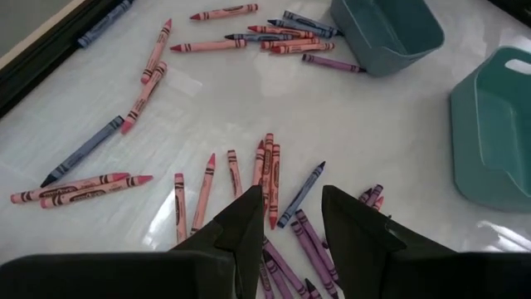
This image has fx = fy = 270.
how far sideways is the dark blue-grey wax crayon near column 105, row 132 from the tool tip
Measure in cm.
left: 17.1
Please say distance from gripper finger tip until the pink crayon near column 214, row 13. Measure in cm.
31.3
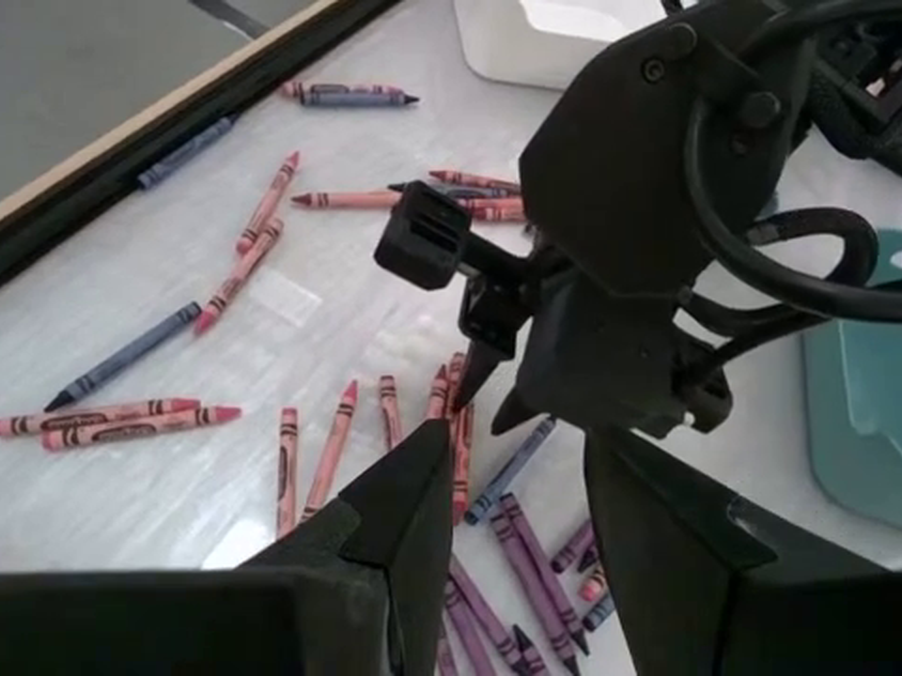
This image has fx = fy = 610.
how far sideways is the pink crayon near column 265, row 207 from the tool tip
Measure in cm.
left: 13.8
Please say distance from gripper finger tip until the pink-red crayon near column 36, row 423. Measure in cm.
28.7
